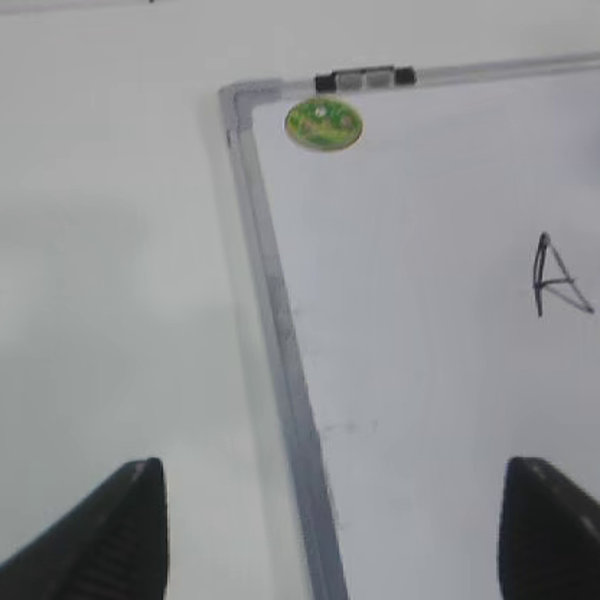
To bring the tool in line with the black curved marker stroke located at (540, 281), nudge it right.
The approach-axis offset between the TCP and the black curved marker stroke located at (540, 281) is three hundred twenty-five millimetres.
